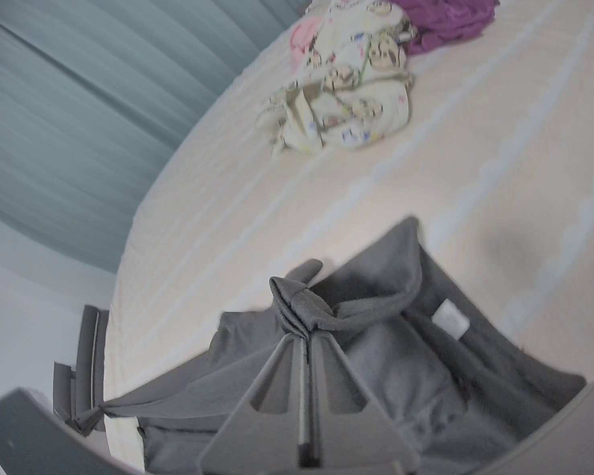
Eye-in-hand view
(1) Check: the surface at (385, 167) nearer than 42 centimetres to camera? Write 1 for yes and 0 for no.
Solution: 1
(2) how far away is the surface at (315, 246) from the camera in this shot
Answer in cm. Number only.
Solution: 19.5
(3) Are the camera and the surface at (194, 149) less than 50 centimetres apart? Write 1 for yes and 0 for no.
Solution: 0
